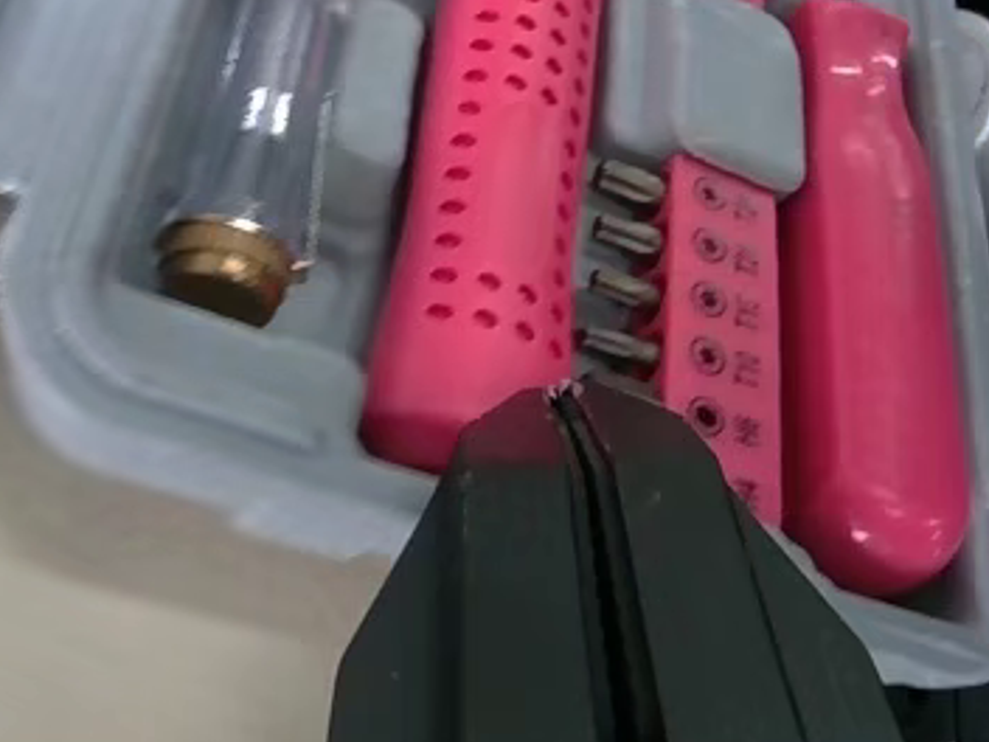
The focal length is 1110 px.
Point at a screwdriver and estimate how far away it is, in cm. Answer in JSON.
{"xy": [476, 316], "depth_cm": 10.4}
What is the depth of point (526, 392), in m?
0.096
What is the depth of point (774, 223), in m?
0.134
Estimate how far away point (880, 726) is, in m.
0.061
